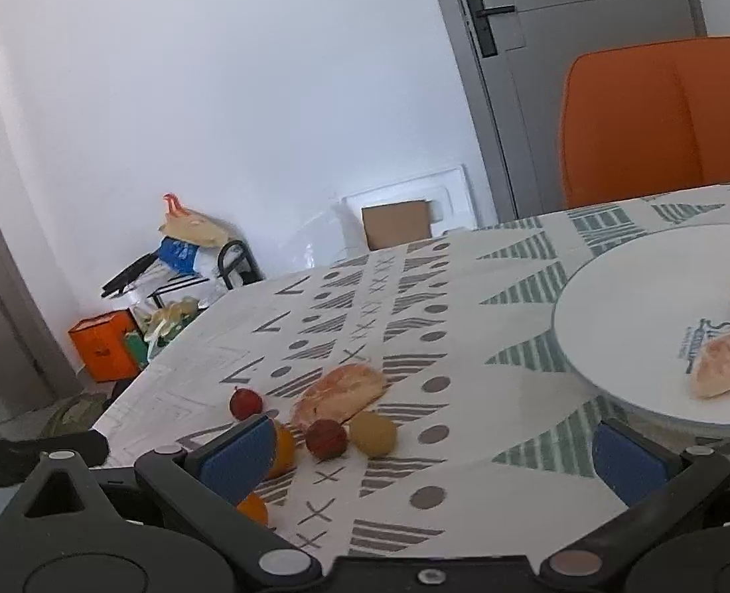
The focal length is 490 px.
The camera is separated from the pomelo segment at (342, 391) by thirty-three centimetres.
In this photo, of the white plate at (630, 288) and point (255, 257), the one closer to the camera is the white plate at (630, 288).
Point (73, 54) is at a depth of one hundred seventy-seven centimetres.
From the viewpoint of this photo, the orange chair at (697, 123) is sixty-two centimetres away.
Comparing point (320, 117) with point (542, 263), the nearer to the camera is point (542, 263).
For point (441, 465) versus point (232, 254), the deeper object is point (232, 254).
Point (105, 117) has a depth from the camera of one hundred eighty-nine centimetres.
